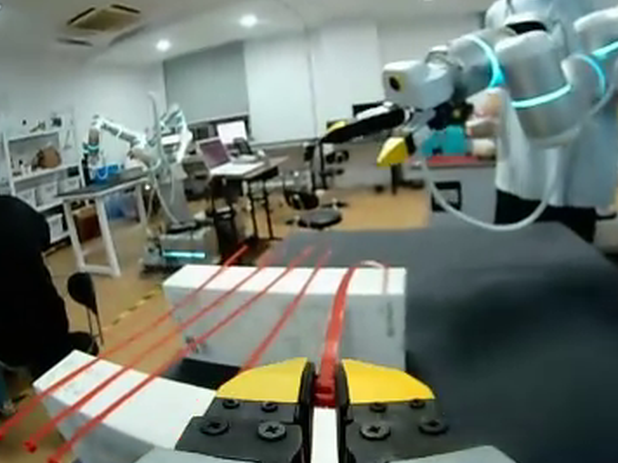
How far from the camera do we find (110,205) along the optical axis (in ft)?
16.49

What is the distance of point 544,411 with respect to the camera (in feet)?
0.90

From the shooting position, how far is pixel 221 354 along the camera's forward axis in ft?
1.41

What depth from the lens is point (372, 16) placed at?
4328 mm

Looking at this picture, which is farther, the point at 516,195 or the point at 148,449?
the point at 516,195

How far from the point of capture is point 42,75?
142.85 inches

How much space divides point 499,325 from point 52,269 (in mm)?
4020

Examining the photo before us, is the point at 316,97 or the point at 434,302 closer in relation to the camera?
the point at 434,302

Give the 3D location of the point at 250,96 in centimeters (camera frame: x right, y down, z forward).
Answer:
(-88.6, -200.6, 519.0)

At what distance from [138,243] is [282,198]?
6.438ft

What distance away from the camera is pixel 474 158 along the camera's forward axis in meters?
1.77

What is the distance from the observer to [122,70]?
494.0cm

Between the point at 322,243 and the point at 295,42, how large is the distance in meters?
4.78

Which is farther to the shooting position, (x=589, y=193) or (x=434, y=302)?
(x=589, y=193)

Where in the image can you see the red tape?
[335, 328]

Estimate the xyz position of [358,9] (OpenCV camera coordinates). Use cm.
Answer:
(60.7, -283.1, 406.0)

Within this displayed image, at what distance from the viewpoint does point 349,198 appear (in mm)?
4537

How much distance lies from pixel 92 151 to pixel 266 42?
3.35 m
